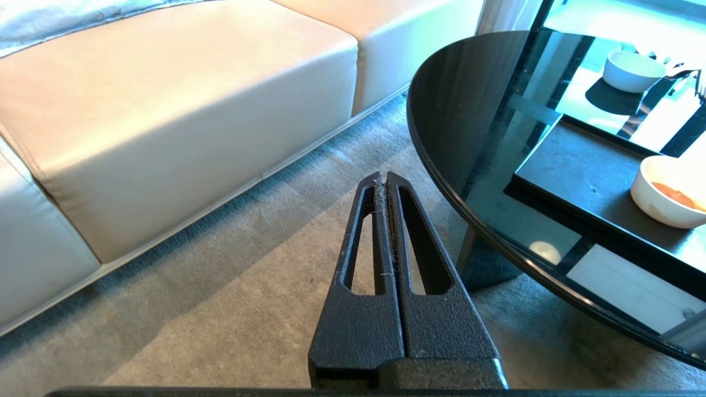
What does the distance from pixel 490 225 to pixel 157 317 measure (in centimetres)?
74.9

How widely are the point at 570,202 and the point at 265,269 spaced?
2.286 feet

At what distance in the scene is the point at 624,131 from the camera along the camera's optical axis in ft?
2.26

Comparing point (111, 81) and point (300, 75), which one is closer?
point (111, 81)

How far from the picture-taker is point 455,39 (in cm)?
147.3

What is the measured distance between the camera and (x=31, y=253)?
59.8 centimetres

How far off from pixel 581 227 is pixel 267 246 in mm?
729

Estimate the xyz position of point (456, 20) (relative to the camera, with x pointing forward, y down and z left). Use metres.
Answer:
(1.394, -0.728, -0.393)

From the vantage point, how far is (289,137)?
966 millimetres

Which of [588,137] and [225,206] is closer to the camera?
[588,137]

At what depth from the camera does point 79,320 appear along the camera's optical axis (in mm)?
809

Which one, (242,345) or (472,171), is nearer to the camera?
(472,171)

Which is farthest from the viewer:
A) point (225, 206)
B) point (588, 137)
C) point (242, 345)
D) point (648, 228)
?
point (225, 206)

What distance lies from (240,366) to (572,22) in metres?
2.52

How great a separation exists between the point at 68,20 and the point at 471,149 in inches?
36.27

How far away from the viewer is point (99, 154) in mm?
588

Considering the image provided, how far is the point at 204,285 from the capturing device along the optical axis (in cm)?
88.6

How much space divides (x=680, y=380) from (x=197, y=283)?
112.5 cm

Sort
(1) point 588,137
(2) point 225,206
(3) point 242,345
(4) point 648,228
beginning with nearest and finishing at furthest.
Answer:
(4) point 648,228
(1) point 588,137
(3) point 242,345
(2) point 225,206

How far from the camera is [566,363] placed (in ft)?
2.67

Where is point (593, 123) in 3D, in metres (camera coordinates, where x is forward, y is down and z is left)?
(0.702, -0.165, -0.464)

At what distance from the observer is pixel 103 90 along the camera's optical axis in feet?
2.22

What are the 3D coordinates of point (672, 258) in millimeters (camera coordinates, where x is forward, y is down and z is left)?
(461, 63, -404)
